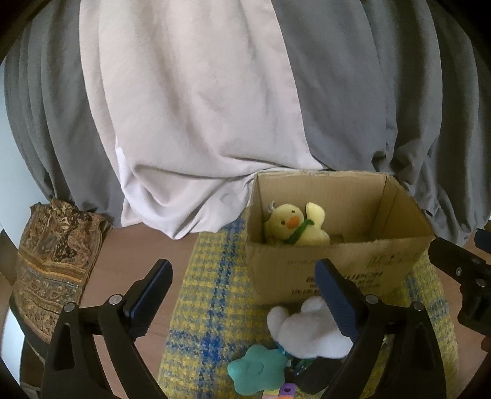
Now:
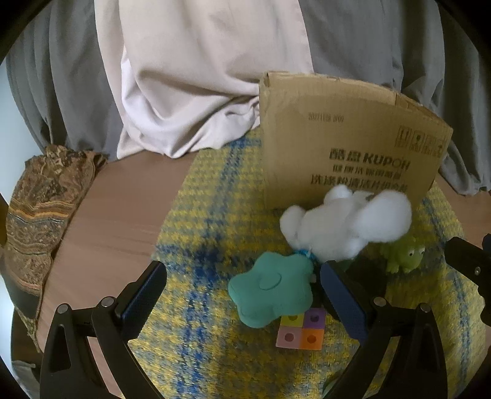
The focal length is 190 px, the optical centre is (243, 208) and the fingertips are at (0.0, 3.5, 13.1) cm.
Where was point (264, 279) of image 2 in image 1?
[251, 366]
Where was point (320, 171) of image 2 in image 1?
[299, 288]
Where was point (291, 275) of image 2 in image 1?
[270, 366]
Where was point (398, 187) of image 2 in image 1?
[371, 286]
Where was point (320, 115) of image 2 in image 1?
[298, 261]
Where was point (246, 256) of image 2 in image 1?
[241, 344]
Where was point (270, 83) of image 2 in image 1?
[260, 185]
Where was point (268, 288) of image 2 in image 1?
[254, 373]
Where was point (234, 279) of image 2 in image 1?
[231, 364]
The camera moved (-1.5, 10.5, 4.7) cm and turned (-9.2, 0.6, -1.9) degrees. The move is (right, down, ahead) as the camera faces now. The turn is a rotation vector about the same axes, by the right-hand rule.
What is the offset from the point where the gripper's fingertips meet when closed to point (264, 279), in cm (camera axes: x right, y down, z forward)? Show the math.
Same point in image 1: (251, 366)
Lens distortion: too large to triangulate
Depth by eye ≈ 15.6 cm
Right of the camera ≈ 1.8 cm
Down from the camera ≈ 6.1 cm
From the fingertips = (right, down, depth) − fingertips = (1.8, 6.1, 15.6) − (0.0, 3.5, 13.1) = (1.8, 2.6, 2.5) cm
Between the fingers? no
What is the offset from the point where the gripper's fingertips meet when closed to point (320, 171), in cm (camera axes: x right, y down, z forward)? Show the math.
Same point in image 1: (299, 288)
Lens distortion: too large to triangulate
Depth by eye ≈ 18.4 cm
Right of the camera ≈ 8.1 cm
Down from the camera ≈ -3.8 cm
From the fingertips = (right, down, depth) − fingertips = (8.1, -3.8, 18.4) − (0.0, 3.5, 13.1) = (8.1, -7.3, 5.3) cm
Between the fingers? no
